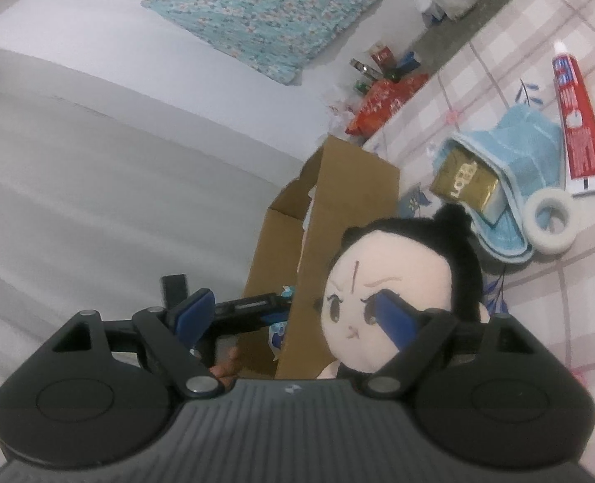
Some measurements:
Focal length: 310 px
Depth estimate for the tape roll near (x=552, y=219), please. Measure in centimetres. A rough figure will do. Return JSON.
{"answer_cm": 19}
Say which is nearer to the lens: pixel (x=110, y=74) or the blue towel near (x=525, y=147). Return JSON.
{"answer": "blue towel near (x=525, y=147)"}
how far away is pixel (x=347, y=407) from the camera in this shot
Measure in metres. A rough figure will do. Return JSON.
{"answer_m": 0.05}
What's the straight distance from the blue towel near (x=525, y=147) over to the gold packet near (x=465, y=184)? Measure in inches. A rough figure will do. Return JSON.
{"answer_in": 3}
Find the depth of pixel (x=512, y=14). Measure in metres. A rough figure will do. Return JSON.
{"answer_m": 0.24}
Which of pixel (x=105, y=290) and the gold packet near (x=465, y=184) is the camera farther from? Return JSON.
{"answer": "pixel (x=105, y=290)"}
